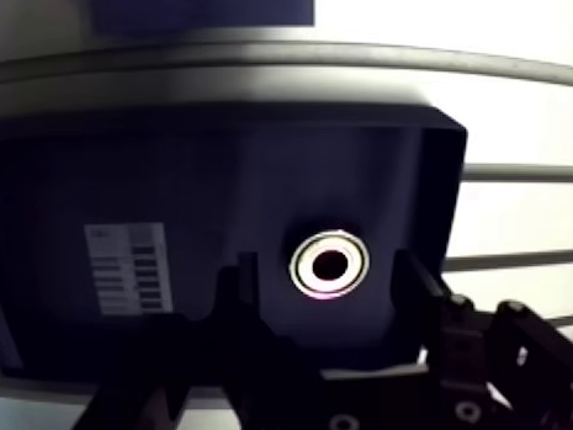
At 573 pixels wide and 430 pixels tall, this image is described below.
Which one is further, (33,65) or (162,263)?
(162,263)

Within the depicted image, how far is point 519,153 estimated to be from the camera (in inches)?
8.01

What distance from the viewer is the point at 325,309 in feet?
0.736

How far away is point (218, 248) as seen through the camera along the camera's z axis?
203 mm

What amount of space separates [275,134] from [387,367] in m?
0.133

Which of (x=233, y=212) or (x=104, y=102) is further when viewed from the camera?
(x=233, y=212)

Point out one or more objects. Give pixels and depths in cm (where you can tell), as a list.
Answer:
- housing [181, 181]: 18.8 cm
- slotted bench [537, 133]: 20.0 cm
- bearing [328, 265]: 20.6 cm
- small blue block [202, 1]

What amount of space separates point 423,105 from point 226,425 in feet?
0.667

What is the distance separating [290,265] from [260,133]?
5.8 cm

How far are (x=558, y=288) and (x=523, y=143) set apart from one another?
10.3cm

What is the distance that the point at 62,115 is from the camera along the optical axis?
0.570 ft

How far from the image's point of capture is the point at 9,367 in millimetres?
197

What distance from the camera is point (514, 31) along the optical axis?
0.177m

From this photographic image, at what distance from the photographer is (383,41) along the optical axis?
0.576 feet

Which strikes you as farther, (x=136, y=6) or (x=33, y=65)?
(x=33, y=65)

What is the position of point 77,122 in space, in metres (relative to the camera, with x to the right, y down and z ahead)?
(-0.079, -0.035, 0.164)

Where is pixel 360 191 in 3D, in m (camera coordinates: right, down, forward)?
(0.031, -0.010, 0.199)

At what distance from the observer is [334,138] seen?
0.187 meters
